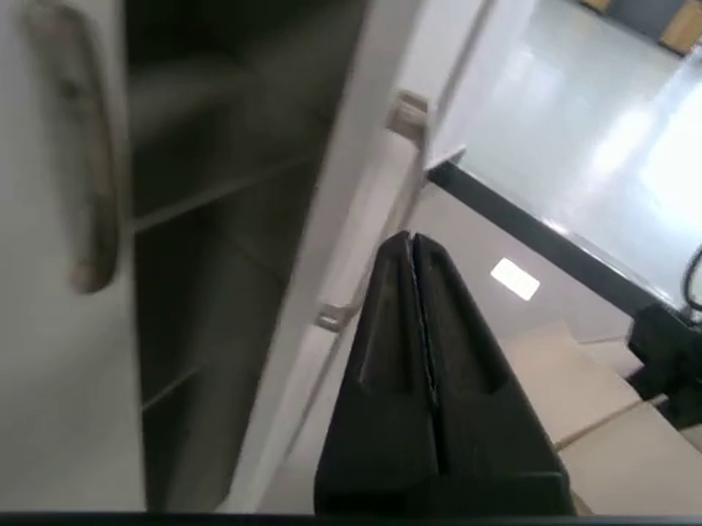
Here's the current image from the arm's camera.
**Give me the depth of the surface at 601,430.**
0.275 m

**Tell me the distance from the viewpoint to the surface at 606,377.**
0.302 m

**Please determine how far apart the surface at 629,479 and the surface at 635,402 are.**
0.052 m

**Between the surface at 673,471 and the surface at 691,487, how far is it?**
0.010 m

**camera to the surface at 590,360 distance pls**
0.314 m

